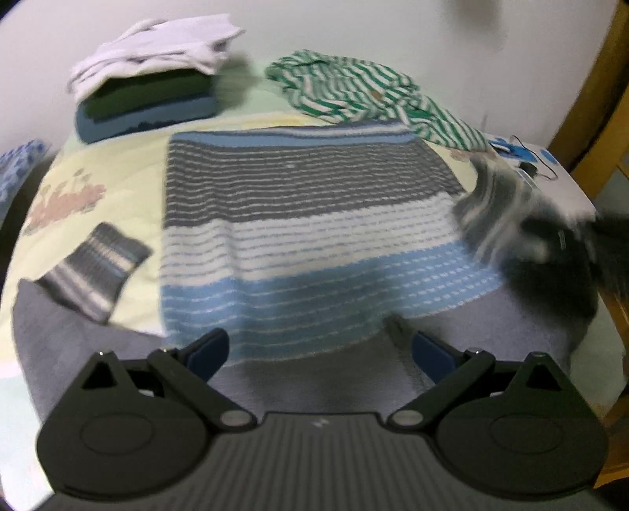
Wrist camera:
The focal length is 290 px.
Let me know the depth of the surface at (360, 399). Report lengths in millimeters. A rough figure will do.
185 millimeters, roughly.
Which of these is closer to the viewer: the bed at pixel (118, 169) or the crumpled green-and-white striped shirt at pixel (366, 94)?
I'd say the bed.
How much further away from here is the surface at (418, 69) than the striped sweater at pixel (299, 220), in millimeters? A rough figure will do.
Roughly 347 millimeters.
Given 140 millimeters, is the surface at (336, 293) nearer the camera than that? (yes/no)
no
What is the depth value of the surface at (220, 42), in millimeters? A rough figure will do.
I'd estimate 294 millimeters.
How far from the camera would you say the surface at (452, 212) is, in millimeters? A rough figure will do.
It's roughly 312 millimeters from the lens.
